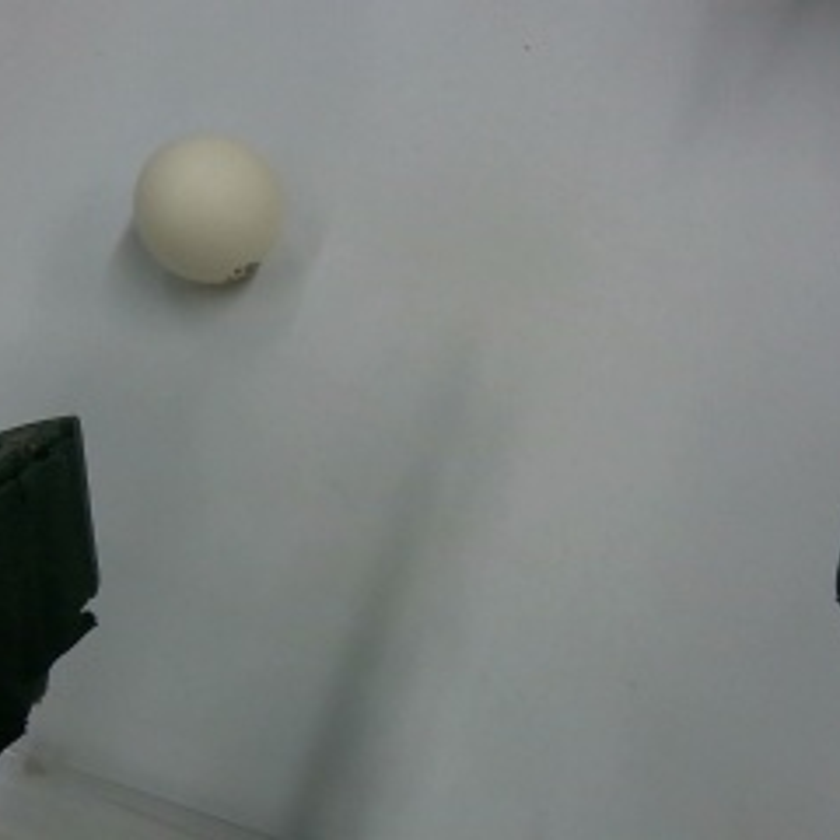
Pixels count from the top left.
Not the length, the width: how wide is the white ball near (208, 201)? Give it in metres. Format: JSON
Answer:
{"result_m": 0.039}
